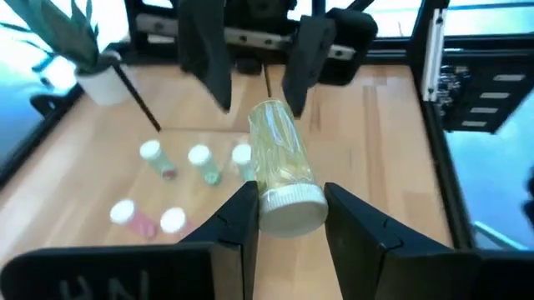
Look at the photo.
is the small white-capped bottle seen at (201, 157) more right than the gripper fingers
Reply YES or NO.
NO
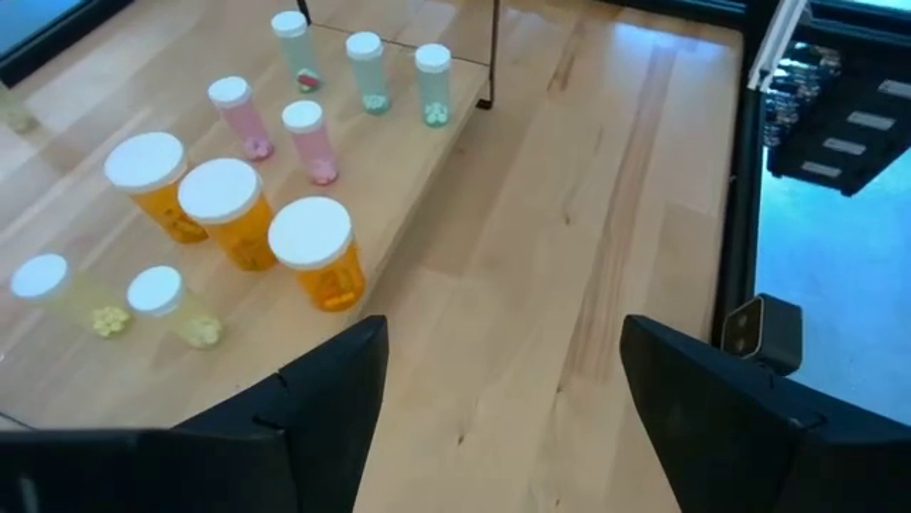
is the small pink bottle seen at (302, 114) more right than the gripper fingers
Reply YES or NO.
NO
